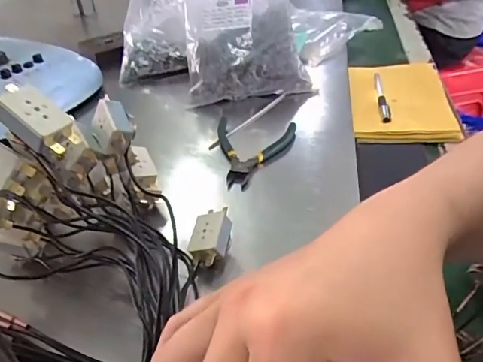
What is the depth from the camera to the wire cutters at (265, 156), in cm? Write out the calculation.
Opposite edges: (217, 141), (294, 141)
Physical size across the view: about 8.4 cm
Size in pixels = 294 - 217 = 77 px
Focal length: about 450 px
Distance from the camera = focal length * physical size / size in pixels = 450 * 8.4 / 77 = 49.1 cm
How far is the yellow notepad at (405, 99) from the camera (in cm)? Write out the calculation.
Opposite edges: (352, 118), (458, 119)
Physical size across the view: about 14.7 cm
Size in pixels = sqrt((458 - 352)^2 + (119 - 118)^2) = 106 px
Distance from the camera = focal length * physical size / size in pixels = 450 * 14.7 / 106 = 62.4 cm
